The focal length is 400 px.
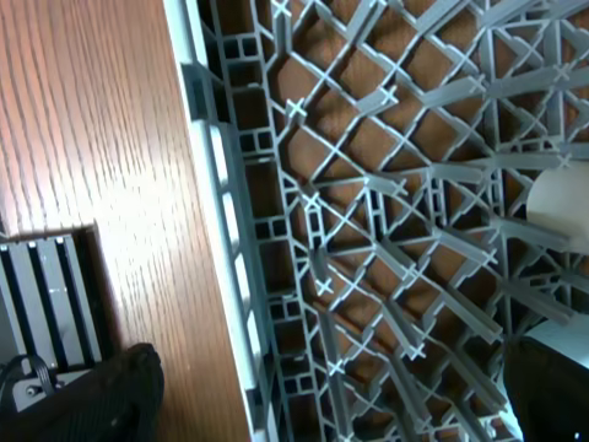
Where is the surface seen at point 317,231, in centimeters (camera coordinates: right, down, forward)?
(1.9, 0.8, 31.5)

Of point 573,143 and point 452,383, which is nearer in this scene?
point 573,143

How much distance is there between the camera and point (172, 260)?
0.334 m

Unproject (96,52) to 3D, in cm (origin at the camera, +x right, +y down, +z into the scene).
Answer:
(-14.8, -12.7, 31.1)

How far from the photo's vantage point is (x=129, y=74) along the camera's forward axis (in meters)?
0.313

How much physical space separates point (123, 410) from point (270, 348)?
0.840 ft

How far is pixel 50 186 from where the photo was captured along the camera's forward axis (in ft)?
1.066

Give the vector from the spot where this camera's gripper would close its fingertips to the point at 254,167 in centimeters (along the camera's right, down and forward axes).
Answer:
(-3.7, -7.5, 21.6)

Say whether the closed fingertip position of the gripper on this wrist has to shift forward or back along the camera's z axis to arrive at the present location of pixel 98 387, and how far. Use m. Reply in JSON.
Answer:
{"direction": "back", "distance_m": 0.021}

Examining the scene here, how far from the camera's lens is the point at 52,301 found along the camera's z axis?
320 millimetres

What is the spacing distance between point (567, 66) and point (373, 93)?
15.3cm

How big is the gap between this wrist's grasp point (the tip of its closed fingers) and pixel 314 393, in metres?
0.267

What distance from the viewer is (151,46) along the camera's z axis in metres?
0.310

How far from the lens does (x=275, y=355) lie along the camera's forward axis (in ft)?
1.081

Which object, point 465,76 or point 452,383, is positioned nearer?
point 465,76

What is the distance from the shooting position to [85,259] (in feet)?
1.067

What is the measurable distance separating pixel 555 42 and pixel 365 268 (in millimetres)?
232

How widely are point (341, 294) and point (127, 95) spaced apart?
0.752 ft

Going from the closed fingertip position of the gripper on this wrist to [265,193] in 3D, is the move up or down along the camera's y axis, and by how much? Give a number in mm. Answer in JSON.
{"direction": "up", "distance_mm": 55}

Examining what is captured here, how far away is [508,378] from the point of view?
0.081 meters

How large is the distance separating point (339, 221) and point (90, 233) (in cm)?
19.9

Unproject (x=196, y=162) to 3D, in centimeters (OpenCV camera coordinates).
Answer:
(-5.2, -3.2, 22.1)

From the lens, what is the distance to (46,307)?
0.321m

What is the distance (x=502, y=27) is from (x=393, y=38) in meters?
0.084

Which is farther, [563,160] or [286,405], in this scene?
[286,405]
